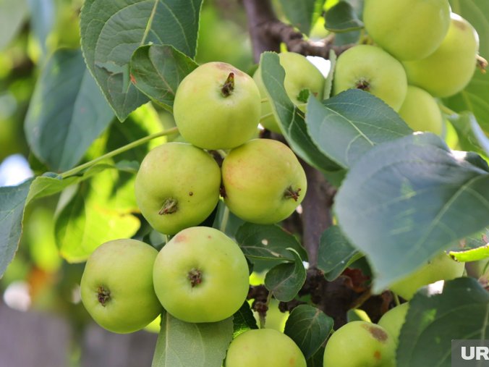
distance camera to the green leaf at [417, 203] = 43.7 centimetres
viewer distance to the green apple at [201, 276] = 49.7 centimetres
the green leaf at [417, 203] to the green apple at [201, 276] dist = 11.3 centimetres
